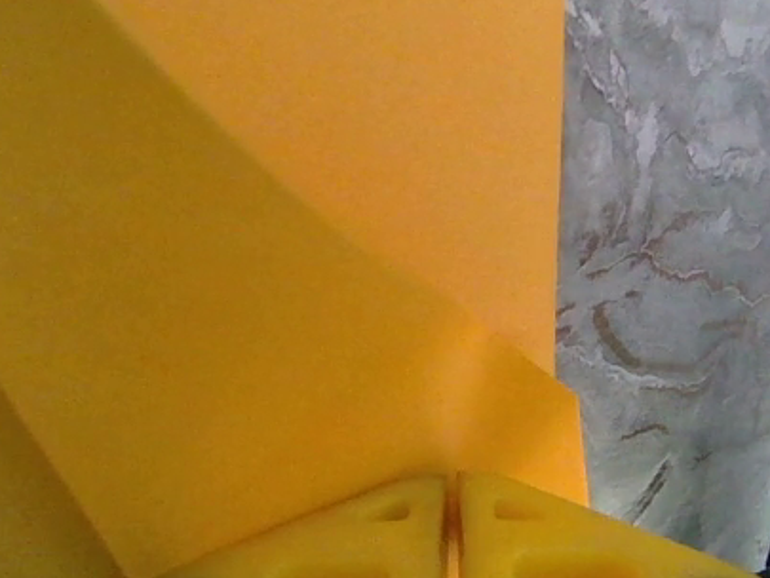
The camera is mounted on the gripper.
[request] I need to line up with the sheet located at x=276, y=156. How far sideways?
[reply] 0.6 inches left
